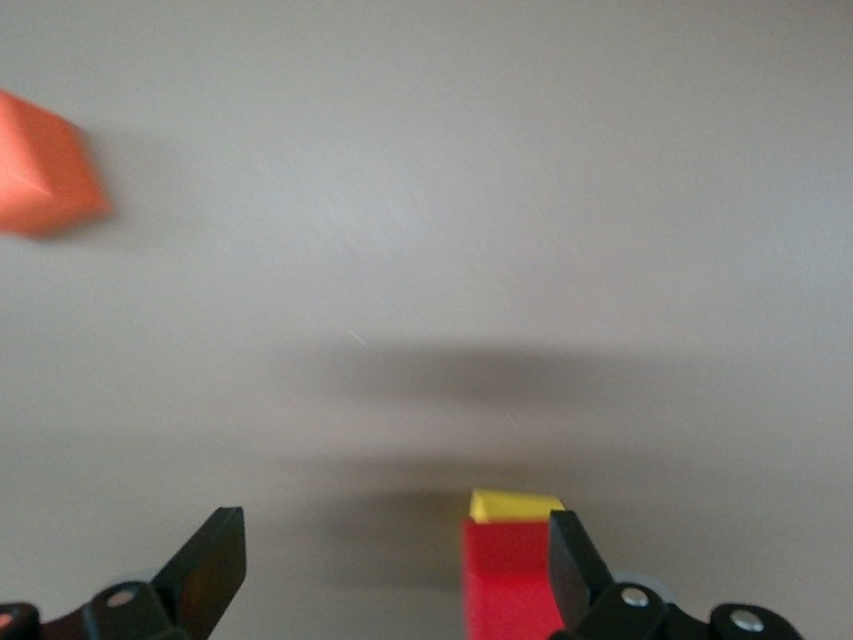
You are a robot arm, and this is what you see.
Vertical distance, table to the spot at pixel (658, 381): 0.000 metres
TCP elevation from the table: 0.127 metres
